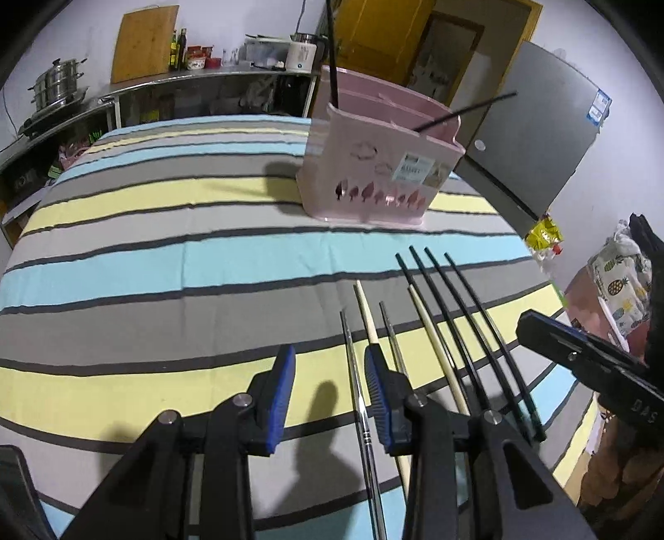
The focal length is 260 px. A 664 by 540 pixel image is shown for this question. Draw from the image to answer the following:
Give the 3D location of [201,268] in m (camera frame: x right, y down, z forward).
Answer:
(-0.096, -0.013, 0.176)

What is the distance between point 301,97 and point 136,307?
1.583 m

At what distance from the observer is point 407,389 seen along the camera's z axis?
0.084m

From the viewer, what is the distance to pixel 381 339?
0.181m

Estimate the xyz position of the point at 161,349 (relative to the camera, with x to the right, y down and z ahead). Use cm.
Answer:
(-10.6, 4.1, 13.3)

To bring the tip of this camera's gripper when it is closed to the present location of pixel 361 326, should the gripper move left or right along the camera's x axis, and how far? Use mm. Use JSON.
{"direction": "right", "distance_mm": 24}

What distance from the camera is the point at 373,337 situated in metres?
0.176

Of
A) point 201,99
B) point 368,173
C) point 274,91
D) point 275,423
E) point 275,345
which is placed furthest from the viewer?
point 274,91

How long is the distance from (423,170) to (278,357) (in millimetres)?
219

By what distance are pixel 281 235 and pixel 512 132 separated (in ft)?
4.006

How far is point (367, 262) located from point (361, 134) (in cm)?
11.2

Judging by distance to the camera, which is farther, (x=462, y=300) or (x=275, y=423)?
(x=462, y=300)

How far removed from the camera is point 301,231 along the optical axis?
22.4 cm

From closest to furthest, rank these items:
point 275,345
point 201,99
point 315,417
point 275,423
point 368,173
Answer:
point 275,423, point 315,417, point 275,345, point 368,173, point 201,99

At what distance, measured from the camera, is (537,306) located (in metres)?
0.264

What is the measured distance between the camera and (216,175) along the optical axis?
9.86 inches

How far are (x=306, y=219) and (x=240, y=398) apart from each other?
0.629ft

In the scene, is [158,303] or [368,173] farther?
[368,173]

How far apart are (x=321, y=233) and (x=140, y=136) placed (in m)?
0.391

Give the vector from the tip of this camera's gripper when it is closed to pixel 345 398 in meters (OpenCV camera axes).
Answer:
(0.011, 0.036, 0.018)

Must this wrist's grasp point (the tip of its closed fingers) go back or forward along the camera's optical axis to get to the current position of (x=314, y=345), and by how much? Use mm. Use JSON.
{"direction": "forward", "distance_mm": 35}

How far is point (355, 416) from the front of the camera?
5.63 inches

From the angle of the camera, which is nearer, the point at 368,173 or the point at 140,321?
the point at 140,321

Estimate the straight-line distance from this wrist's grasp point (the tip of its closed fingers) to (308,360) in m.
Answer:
0.033

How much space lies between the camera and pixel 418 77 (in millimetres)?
2603

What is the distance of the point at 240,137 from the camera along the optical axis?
1.079 ft

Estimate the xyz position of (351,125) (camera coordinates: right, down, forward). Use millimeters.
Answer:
(18, -127, 174)
